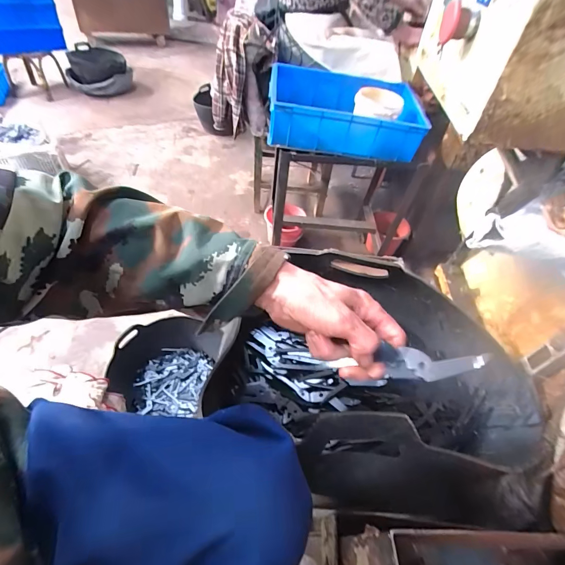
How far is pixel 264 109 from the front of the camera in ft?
4.792

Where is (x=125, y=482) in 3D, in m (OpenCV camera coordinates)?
(-0.117, 0.149, 0.251)

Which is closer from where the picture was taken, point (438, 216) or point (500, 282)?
point (500, 282)

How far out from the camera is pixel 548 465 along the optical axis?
1.363 feet

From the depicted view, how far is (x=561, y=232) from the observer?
417mm

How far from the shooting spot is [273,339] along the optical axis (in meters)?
0.573

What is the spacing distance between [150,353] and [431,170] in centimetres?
142.2

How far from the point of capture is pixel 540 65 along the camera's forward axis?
0.987 feet

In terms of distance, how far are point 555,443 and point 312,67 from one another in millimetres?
1369

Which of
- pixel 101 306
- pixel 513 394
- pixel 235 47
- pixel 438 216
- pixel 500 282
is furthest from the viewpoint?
pixel 438 216

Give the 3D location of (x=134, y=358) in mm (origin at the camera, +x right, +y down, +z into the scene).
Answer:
(-516, 266, 1176)

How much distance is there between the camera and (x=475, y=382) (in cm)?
51.2

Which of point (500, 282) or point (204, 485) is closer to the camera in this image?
point (204, 485)

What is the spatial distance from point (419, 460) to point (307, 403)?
0.154 m

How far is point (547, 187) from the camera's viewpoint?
1.685 ft

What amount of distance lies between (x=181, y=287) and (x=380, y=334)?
191mm

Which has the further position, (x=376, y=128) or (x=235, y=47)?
(x=235, y=47)

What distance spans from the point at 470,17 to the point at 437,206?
138.0 centimetres

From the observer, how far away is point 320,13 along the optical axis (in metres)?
1.264

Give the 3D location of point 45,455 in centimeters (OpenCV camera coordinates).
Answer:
(-18.7, 13.7, 26.5)

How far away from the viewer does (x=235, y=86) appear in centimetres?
139.1

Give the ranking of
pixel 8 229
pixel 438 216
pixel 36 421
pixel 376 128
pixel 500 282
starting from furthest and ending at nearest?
pixel 438 216, pixel 376 128, pixel 500 282, pixel 36 421, pixel 8 229

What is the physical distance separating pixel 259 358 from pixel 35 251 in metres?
0.356
